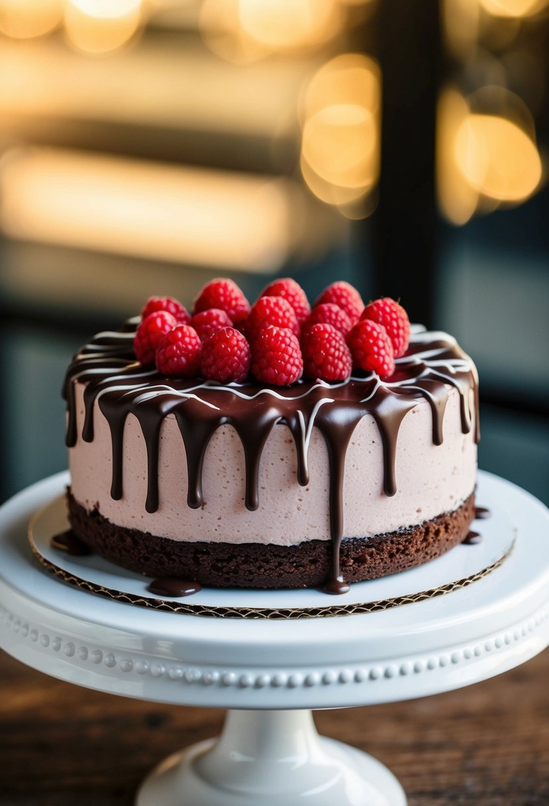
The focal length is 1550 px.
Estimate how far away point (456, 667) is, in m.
0.65
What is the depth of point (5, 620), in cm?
68.4
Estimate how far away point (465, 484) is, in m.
0.73
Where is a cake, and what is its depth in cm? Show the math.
Position in the image: (271, 452)
Opposite edges: (71, 455), (473, 452)
Apparent size = √((473 - 71)² + (455 - 452)²) = 402 px
Physical size ≈ 17.8 cm
Distance = focal length × physical size / apparent size = 1550 × 17.8 / 402 = 68.6 cm
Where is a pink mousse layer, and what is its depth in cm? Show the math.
Position in the image: (279, 480)
Opposite edges: (73, 486), (475, 476)
Apparent size = √((475 - 73)² + (486 - 476)²) = 402 px
Physical size ≈ 17.8 cm
Distance = focal length × physical size / apparent size = 1550 × 17.8 / 402 = 68.6 cm
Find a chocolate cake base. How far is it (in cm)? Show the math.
Position in the image: (269, 558)
Opposite edges: (79, 538), (466, 535)
Apparent size = √((466 - 79)² + (538 - 535)²) = 387 px
Physical size ≈ 17.2 cm
Distance = focal length × physical size / apparent size = 1550 × 17.2 / 387 = 68.9 cm
